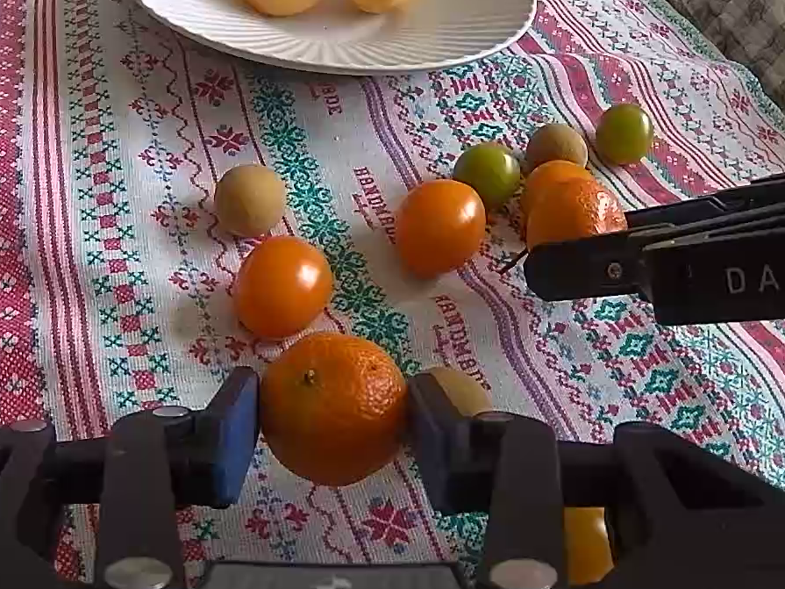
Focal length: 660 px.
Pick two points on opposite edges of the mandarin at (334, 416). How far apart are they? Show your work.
True size ≈ 3.5 cm
Edges: (334, 332), (334, 486)
Size in pixels = 486 − 332 = 154 px
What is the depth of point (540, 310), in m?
0.233
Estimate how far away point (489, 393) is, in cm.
21.3
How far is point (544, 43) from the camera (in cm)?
35.8
